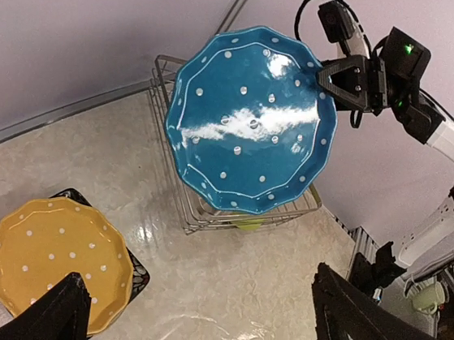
Q1. you're the gripper. is the yellow plate at (54,238) less than 0.22 m from your fingertips? Answer yes or no.
A1. no

